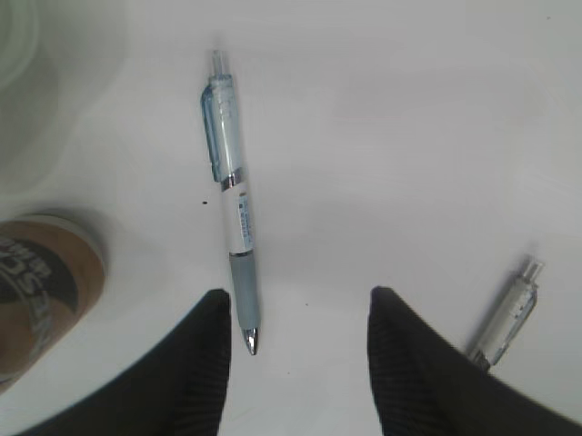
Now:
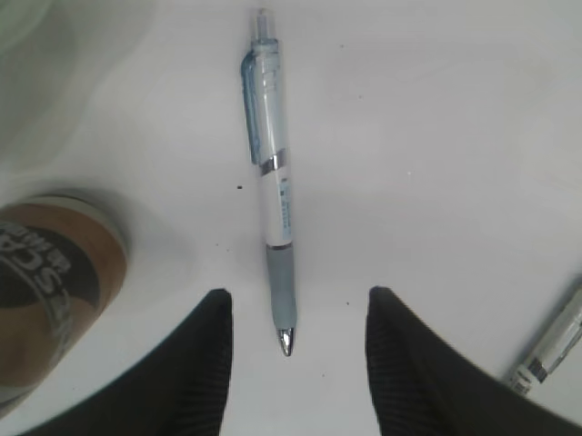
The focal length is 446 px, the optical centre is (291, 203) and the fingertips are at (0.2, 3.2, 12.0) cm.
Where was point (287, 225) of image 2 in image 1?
[246, 234]
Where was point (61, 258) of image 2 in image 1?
[42, 265]
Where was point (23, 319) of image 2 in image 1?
[7, 313]
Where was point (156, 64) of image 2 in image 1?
[130, 96]
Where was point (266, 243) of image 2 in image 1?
[229, 251]
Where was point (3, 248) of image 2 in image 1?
out of view
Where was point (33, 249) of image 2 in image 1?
[17, 257]
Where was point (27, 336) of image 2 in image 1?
[10, 328]
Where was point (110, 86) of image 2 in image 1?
[91, 116]
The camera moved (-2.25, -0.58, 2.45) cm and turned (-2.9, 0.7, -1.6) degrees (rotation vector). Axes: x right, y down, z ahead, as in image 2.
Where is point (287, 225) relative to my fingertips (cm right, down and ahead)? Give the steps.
Match in image 1: (246, 234)
Lens distortion: small
Corrected for the turn = (246, 234) rotated by (2.9, -0.7, 1.6) degrees = (240, 210)
Disparity in x = 240 - 287 = -47 px
Pixels from centre = 240 - 291 = -51 px
Depth = (focal length * move right - pixels from centre * move ahead) / disparity = (446 * (-2.25) - (-51) * 2.45) / (-47) = (-1003.5 - (-124.95)) / (-47) = -878.55 / (-47) = 18.7 cm
Right of the camera = (x - centre x) * depth / focal length = (287 - 291) * 18.7 / 446 = -0.2 cm
Down from the camera = (y - centre y) * depth / focal length = (225 - 203) * 18.7 / 446 = 0.9 cm
Offset = (right, down, depth) - fingertips = (-0.2, 0.9, 18.7) - (0.2, 3.2, 12.0) = (-0.4, -2.3, 6.7) cm
Between the fingers? no
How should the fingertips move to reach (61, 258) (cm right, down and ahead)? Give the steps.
Match in image 1: (42, 265)
Lens distortion: small
Corrected for the turn = (42, 265) rotated by (2.9, -0.7, 1.6) degrees = (35, 235)
Disparity in x = 35 - 61 = -26 px
Pixels from centre = 35 - 291 = -256 px
Depth = (focal length * move right - pixels from centre * move ahead) / disparity = (446 * (-2.25) - (-256) * 2.45) / (-26) = (-1003.5 - (-627.2)) / (-26) = -376.3 / (-26) = 14.5 cm
Right of the camera = (x - centre x) * depth / focal length = (61 - 291) * 14.5 / 446 = -7.5 cm
Down from the camera = (y - centre y) * depth / focal length = (258 - 203) * 14.5 / 446 = 1.8 cm
Offset = (right, down, depth) - fingertips = (-7.5, 1.8, 14.5) - (0.2, 3.2, 12.0) = (-7.7, -1.4, 2.5) cm
Between the fingers? no
